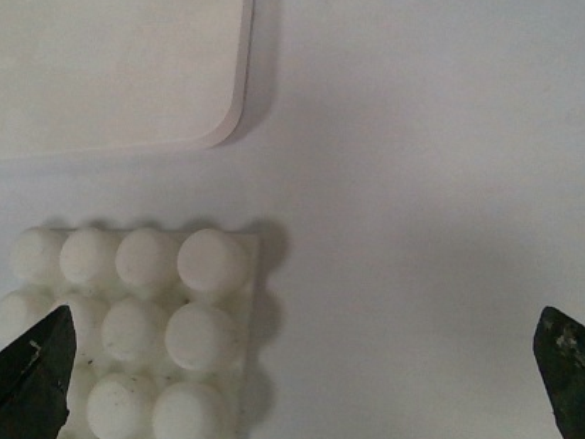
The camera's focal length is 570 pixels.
The white stand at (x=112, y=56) lies ahead of the gripper tips, along the gripper axis, by 225 mm.
The off-center distance of the white stand from the gripper centerline is 82 mm to the left.
